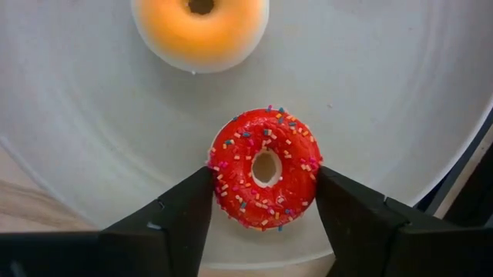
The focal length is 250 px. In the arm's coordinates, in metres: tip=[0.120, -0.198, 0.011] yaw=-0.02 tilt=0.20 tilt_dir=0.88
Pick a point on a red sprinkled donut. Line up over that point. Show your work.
Red sprinkled donut: at (265, 171)
Spot straight below the gripper: (269, 179)
Gap right in the picture ≈ -0.001 m
Gap up in the picture ≈ 0.003 m
Picture right, in the arm's axes = (cos(yaw), sin(yaw)) = (cos(-0.02), sin(-0.02)) = (1.000, -0.020)
Picture up, in the arm's axes = (-sin(yaw), cos(yaw)) = (0.020, 1.000)
Move = gap right × picture right + gap up × picture up = -0.001 × (1.000, -0.020) + 0.003 × (0.020, 1.000) = (-0.001, 0.003) m
Goal = tip + move = (0.120, -0.198) + (-0.001, 0.003) = (0.119, -0.195) m
Length of the move = √((-0.001)² + 0.003²) = 0.003 m
Lined up before the move (within 0.02 m)? 0.003 < 0.02, so yes
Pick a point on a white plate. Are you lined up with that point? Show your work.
White plate: at (400, 100)
Spot straight below the gripper: (269, 179)
Gap right in the picture ≈ 0.062 m
Gap up in the picture ≈ 0.033 m
Picture right, in the arm's axes = (cos(yaw), sin(yaw)) = (cos(-0.02), sin(-0.02)) = (1.000, -0.020)
Picture up, in the arm's axes = (-sin(yaw), cos(yaw)) = (0.020, 1.000)
Move = gap right × picture right + gap up × picture up = 0.062 × (1.000, -0.020) + 0.033 × (0.020, 1.000) = (0.063, 0.032) m
Goal = tip + move = (0.120, -0.198) + (0.063, 0.032) = (0.183, -0.166) m
Length of the move = √(0.063² + 0.032²) = 0.071 m
Lined up (within 0.02 m)? 0.071 ≥ 0.02, so no
